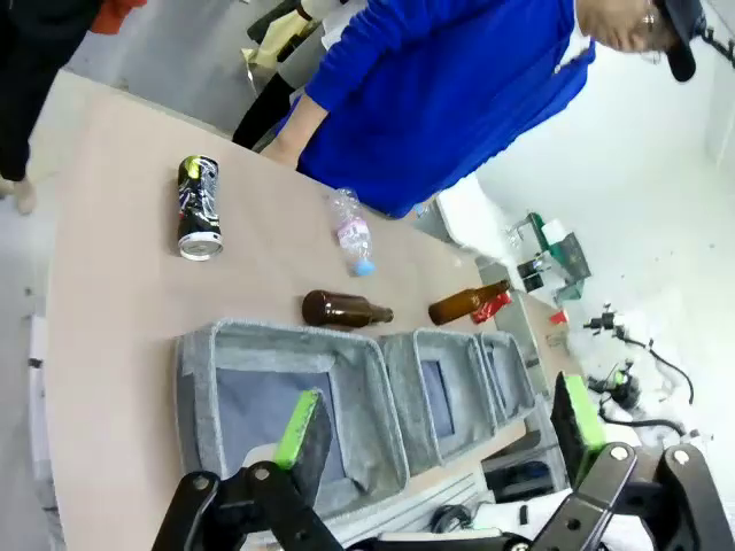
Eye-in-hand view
Let me know the depth of the crushed silvery-black can at pixel <198, 207>. Use centimetres.
47.7 cm.
How far does the spot at pixel <108, 426> lie from the point of view of this shot? Use centimetres.
33.0 cm.
the spot at pixel <97, 260> or the spot at pixel <674, 260> nearer to camera
The spot at pixel <97, 260>.
Find the real distance, not the image one, between the spot at pixel <85, 285> and the crushed silvery-black can at pixel <198, 207>. Use centimetres.
17.0 cm.
Need depth of the spot at pixel <85, 285> from the camera. Use centimetres.
36.7 cm.
For this photo, is the spot at pixel <672, 179> or the spot at pixel <227, 331> closer to the camera?
The spot at pixel <227, 331>.
